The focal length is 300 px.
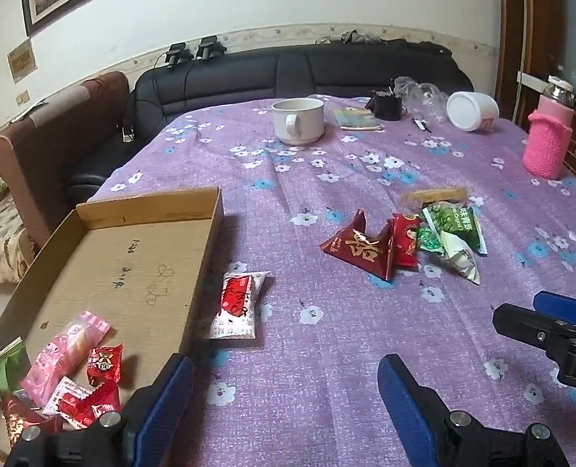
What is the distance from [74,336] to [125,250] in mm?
122

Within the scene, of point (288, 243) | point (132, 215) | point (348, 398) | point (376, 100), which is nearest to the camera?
point (348, 398)

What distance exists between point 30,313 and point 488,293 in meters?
0.440

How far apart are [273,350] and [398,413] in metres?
0.126

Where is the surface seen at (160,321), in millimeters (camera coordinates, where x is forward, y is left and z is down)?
(218, 101, 67)

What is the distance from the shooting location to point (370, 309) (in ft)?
0.724

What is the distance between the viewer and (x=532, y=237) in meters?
0.268

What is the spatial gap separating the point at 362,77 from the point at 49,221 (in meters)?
1.597

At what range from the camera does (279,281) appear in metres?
0.249

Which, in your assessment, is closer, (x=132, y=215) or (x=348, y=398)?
(x=348, y=398)

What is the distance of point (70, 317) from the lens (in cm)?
22.2

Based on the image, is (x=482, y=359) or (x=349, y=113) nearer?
(x=482, y=359)

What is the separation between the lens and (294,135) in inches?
17.42

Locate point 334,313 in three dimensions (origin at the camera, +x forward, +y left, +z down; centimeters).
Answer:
(22.1, -3.5, 5.9)

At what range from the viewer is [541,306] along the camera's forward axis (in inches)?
6.70

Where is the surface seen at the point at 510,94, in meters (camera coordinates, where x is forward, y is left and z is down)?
(1.181, -1.178, -0.808)

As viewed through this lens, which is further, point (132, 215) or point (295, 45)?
point (295, 45)

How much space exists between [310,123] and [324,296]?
0.306m

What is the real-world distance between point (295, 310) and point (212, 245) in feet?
0.321

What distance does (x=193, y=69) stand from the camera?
1.371 meters

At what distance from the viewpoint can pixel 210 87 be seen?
138.3 cm

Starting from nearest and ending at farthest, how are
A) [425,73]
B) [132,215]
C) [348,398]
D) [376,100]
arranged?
1. [348,398]
2. [132,215]
3. [376,100]
4. [425,73]

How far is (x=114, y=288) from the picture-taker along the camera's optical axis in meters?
0.248
